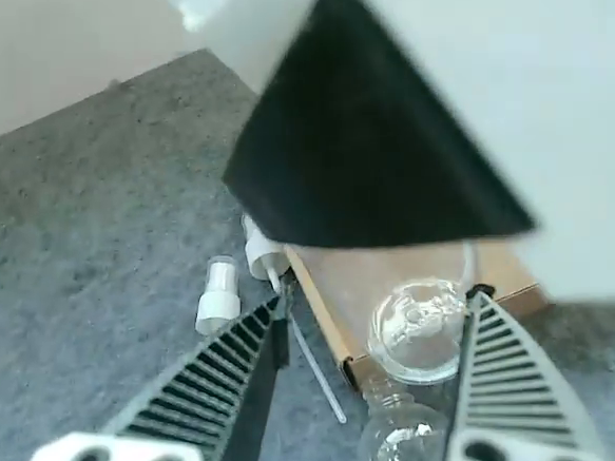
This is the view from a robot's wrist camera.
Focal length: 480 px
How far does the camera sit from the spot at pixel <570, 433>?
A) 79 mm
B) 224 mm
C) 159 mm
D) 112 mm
A
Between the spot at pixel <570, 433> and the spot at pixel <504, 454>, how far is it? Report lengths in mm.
13 mm
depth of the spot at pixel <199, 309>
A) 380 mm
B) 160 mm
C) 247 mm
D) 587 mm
C
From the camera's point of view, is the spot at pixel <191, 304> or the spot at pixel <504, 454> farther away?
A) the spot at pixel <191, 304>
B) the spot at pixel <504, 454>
A
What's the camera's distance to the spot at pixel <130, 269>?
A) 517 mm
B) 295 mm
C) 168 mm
B
